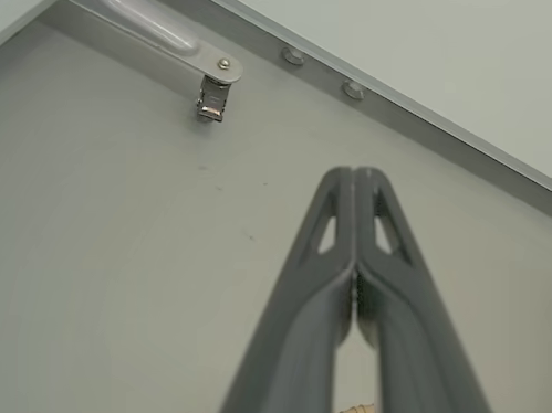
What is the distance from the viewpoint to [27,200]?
51.9cm

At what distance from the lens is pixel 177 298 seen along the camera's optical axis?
523mm

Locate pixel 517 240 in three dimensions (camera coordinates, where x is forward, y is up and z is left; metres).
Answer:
(0.738, -0.049, -0.338)

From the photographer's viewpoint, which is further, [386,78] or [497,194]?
[497,194]

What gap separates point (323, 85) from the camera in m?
0.760

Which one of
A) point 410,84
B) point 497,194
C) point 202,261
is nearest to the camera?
point 202,261

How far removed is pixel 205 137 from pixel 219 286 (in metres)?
0.181

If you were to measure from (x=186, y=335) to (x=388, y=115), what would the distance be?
0.440 metres

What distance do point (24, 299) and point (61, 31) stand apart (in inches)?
12.54

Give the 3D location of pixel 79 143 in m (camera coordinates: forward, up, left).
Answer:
(0.567, 0.064, 0.195)

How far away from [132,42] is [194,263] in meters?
0.293

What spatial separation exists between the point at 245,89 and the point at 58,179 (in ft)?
0.845

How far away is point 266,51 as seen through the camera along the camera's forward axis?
751 mm

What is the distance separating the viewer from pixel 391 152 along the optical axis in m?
0.737

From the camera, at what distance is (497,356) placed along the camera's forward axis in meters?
0.621

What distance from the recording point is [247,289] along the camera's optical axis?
0.552 m

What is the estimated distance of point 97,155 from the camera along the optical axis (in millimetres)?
568

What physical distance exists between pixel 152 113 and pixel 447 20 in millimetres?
353

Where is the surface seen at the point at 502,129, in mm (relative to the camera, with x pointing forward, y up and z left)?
(690, 100, -301)

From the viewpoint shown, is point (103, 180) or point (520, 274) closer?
point (103, 180)

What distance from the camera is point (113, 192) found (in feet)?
1.818

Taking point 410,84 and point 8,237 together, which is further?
point 410,84

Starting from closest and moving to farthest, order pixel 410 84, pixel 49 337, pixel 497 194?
1. pixel 49 337
2. pixel 410 84
3. pixel 497 194
